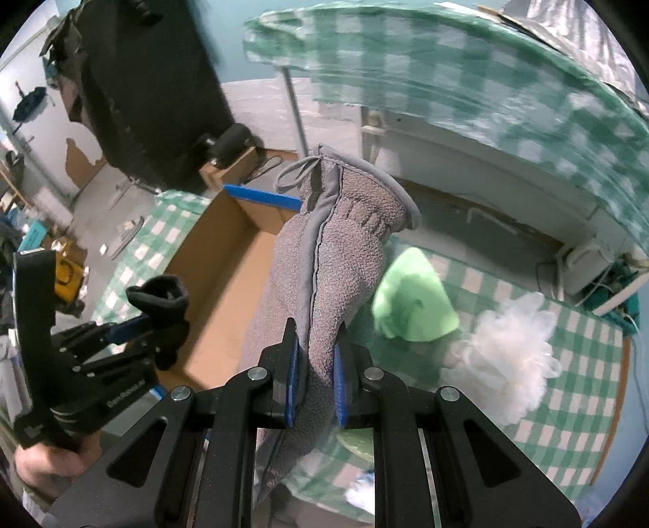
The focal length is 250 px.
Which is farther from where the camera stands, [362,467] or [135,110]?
[135,110]

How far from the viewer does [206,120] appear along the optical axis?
0.932 meters

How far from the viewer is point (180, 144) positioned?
884 millimetres

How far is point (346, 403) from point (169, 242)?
55.3 cm

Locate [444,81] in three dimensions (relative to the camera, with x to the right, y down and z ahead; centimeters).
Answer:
(17.5, -24.3, 23.8)

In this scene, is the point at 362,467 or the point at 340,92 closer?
the point at 362,467

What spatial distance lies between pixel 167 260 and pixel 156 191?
1011mm

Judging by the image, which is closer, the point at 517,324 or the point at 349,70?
the point at 517,324

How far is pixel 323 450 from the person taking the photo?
0.829 ft

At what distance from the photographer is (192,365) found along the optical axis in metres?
0.349

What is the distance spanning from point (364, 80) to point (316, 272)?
0.341 metres

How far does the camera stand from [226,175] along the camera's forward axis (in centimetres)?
101.9

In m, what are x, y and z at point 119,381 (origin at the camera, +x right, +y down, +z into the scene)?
(-0.118, 0.072, 0.104)

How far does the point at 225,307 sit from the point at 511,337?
1.338ft

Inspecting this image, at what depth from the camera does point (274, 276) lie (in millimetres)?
127

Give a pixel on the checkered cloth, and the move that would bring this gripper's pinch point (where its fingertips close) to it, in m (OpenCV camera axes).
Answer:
(467, 77), offset (0.198, -0.278, 0.084)

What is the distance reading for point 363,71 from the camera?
287 mm

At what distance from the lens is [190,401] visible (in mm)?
62
